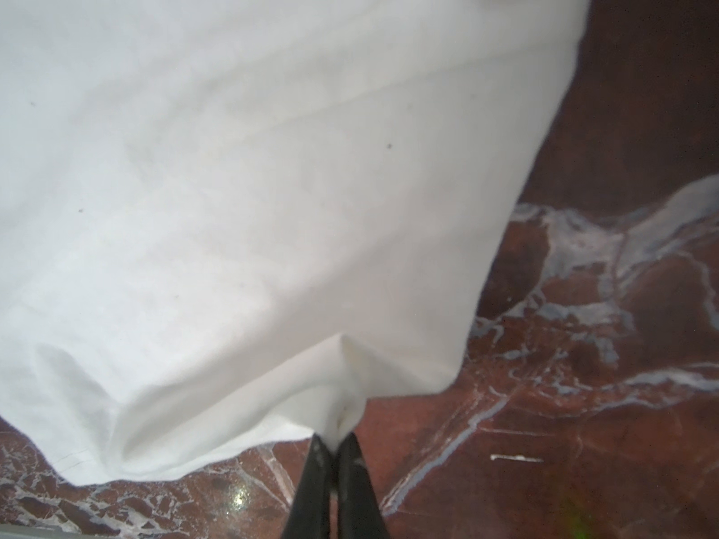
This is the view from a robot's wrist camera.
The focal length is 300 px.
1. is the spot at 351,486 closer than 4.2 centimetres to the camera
No
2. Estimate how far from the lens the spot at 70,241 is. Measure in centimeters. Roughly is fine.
9
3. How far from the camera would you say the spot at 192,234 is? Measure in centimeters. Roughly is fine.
9
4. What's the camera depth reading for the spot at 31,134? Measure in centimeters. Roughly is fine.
8
